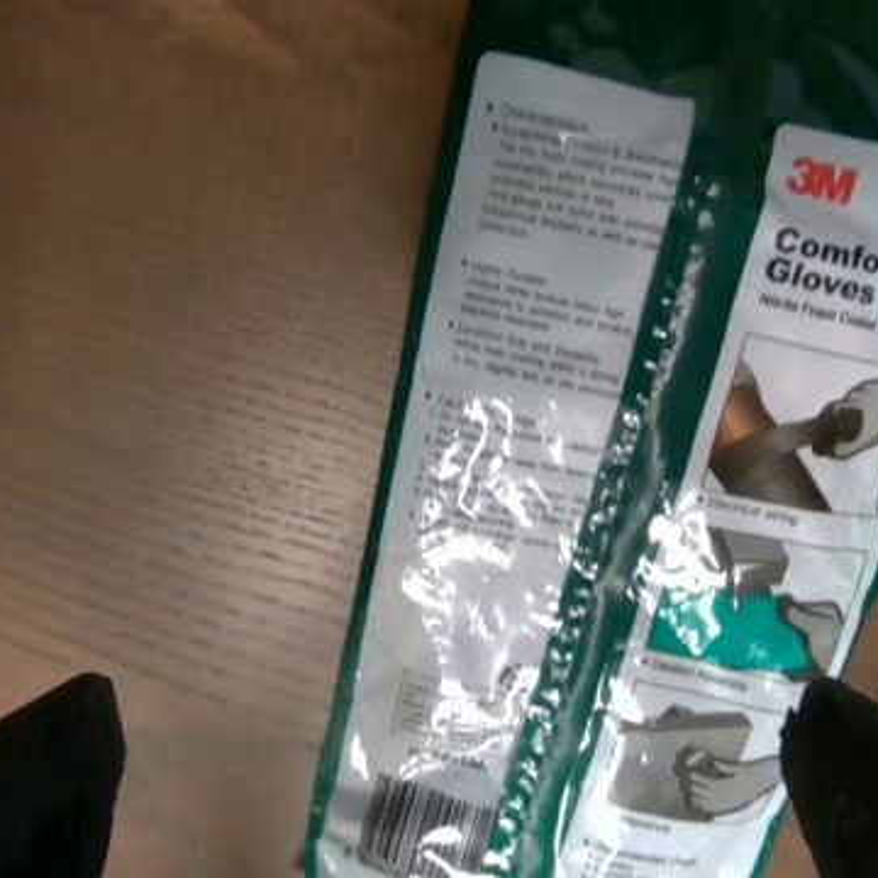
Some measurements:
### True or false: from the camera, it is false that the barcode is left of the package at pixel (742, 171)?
false

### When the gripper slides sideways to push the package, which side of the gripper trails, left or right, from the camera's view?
left

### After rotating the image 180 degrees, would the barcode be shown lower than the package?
no

